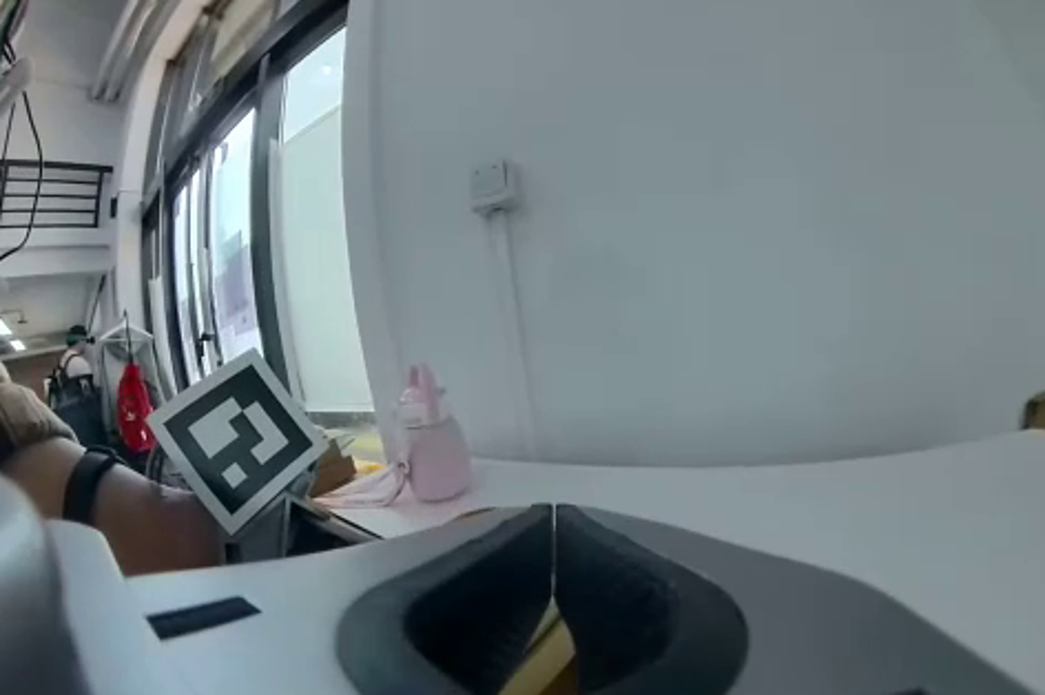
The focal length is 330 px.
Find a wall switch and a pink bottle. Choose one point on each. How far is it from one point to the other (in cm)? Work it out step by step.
Wall switch: pixel (494, 180), depth ≈ 55.0 cm
Pink bottle: pixel (441, 468), depth ≈ 45.0 cm
Difference in the image plane ≈ 46.8 cm
Depth difference = 55.0 − 45.0 = 10.0 cm
Total distance = √(difference in the image plane² + depth difference²) = √(46.8² + 10.0²) = 47.9 cm
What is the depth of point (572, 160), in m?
0.541
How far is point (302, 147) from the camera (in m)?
1.110
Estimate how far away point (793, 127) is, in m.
0.434
